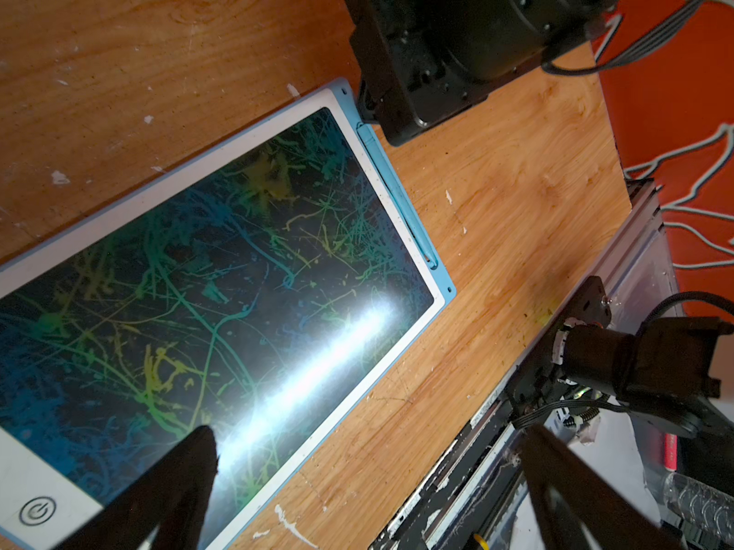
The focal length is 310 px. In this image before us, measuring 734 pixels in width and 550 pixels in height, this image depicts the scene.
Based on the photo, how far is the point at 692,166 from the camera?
1.395 ft

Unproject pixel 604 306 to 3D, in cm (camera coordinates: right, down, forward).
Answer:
(30.7, 3.8, 40.0)

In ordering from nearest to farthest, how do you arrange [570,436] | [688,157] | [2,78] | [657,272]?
1. [2,78]
2. [570,436]
3. [688,157]
4. [657,272]

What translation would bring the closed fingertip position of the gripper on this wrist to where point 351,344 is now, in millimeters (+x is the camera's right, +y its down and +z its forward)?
(-12, 0, 137)

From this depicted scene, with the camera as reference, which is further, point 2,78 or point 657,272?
point 657,272

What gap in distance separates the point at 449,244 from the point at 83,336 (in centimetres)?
25.6

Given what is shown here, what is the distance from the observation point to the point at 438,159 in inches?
10.54

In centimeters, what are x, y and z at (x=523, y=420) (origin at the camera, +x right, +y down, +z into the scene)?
(15.6, 13.6, 31.0)

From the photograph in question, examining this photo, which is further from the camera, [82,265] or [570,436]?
[570,436]

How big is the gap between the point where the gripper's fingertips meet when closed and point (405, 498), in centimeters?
21.8

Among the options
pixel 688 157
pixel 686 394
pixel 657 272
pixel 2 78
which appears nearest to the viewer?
pixel 2 78

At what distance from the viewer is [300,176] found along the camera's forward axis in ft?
0.68

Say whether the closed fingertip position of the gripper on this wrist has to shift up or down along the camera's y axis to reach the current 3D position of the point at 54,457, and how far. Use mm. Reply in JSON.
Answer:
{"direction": "down", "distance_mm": 37}

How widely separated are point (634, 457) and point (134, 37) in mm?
727

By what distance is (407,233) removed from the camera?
252 millimetres

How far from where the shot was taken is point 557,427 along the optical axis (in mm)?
373

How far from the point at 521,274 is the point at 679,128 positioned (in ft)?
1.08

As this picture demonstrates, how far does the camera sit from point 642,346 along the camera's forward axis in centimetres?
28.6

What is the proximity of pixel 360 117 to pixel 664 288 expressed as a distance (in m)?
0.58

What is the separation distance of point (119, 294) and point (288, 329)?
0.310 ft

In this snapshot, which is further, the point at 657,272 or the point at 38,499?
the point at 657,272

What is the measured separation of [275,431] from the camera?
0.21m

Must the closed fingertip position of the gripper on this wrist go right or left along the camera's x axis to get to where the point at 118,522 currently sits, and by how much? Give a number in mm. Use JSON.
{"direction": "left", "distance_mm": 51}

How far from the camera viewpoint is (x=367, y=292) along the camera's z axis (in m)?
0.24

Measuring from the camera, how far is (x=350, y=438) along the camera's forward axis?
240mm

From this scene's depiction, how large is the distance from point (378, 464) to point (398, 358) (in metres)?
0.08

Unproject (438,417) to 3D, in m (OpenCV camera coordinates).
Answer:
(0.065, 0.121, 0.282)
